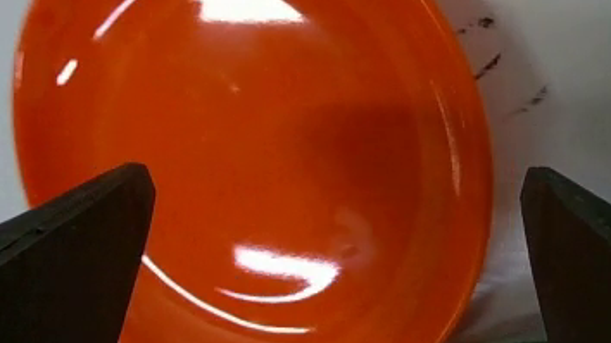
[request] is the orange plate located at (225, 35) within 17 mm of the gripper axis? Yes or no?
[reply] No
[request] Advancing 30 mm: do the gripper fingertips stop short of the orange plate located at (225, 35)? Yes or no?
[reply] Yes
